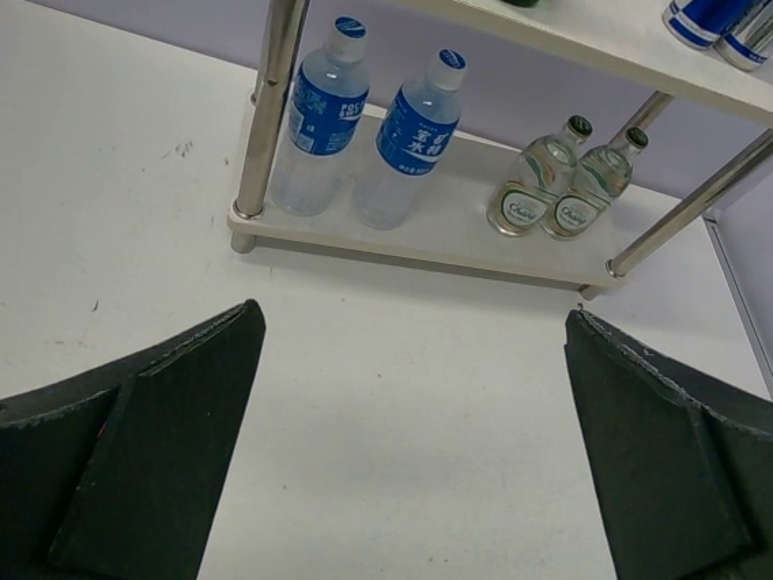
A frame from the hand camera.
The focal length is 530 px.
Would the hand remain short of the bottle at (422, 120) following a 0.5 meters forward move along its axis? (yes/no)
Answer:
No
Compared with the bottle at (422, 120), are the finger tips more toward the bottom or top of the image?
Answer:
Bottom
